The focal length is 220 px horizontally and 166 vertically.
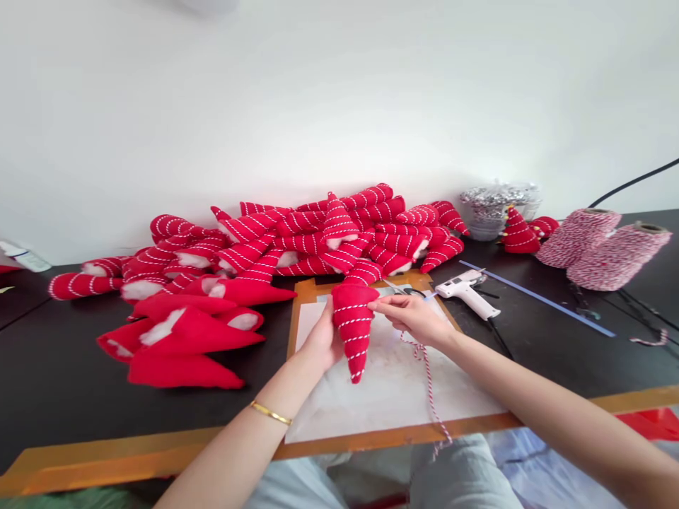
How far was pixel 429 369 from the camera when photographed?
0.320 meters

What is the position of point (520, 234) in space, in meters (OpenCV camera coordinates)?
(0.459, -0.068, 0.533)

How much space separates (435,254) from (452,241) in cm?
6.3

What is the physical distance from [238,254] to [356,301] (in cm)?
29.5

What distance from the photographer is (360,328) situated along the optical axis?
1.040ft

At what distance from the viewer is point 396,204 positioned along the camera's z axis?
535mm

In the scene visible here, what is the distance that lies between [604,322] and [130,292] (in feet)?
3.029

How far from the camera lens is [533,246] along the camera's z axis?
53.7 cm

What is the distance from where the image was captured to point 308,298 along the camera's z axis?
1.622ft

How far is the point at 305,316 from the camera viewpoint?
44.5cm

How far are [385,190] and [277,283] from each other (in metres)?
0.414

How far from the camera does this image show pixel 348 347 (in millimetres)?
311

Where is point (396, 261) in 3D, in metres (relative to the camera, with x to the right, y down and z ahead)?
(0.131, 0.020, 0.497)

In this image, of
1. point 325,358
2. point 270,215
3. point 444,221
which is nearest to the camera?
point 325,358

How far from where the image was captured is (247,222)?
48.9cm

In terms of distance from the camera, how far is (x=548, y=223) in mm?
586

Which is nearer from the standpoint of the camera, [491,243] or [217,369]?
[217,369]

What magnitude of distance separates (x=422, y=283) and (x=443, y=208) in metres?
0.314

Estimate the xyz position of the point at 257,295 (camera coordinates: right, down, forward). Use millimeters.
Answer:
(-159, 107, 448)

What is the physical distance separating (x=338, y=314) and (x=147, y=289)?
0.458m

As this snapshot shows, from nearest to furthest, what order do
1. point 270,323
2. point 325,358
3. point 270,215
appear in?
point 325,358
point 270,323
point 270,215

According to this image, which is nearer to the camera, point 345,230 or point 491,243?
point 345,230

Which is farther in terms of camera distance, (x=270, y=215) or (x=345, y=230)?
(x=270, y=215)
